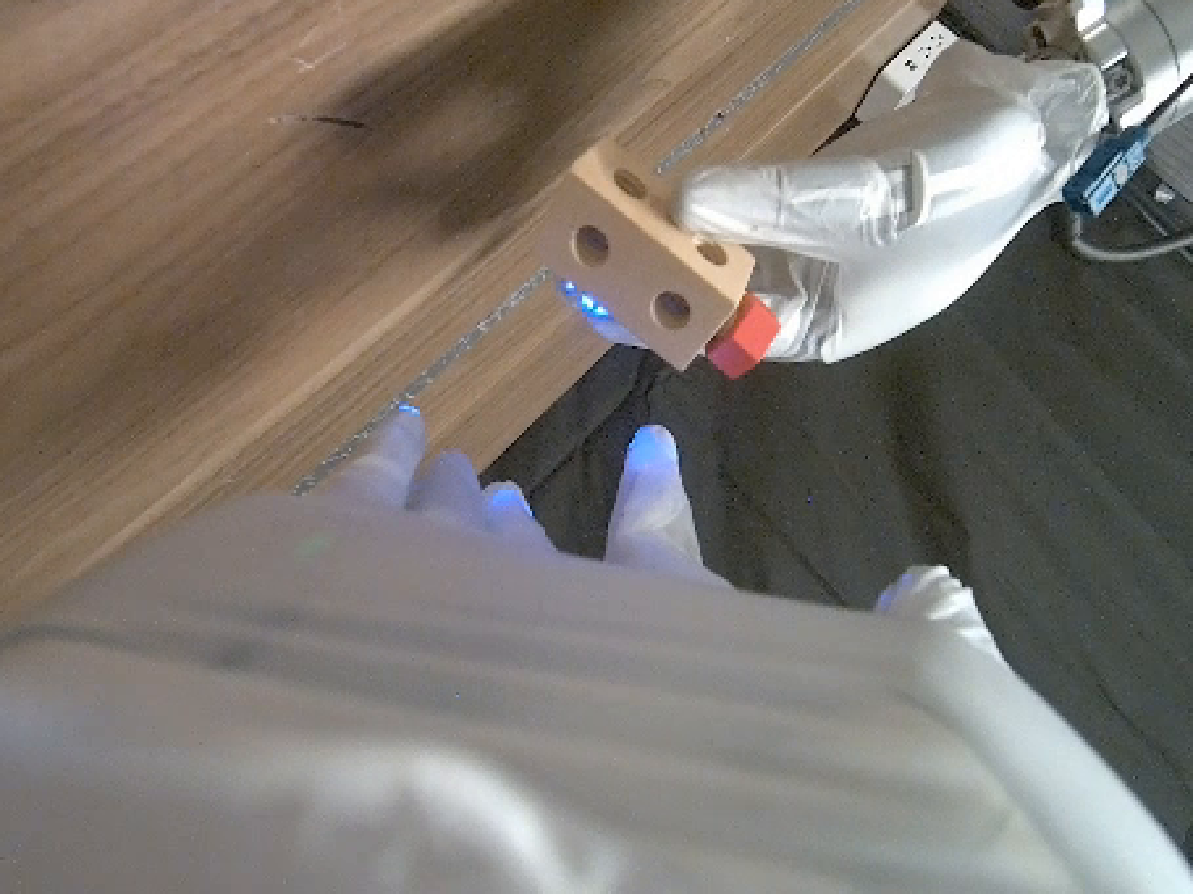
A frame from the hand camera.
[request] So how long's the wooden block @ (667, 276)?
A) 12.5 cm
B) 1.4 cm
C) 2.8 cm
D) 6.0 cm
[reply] D)
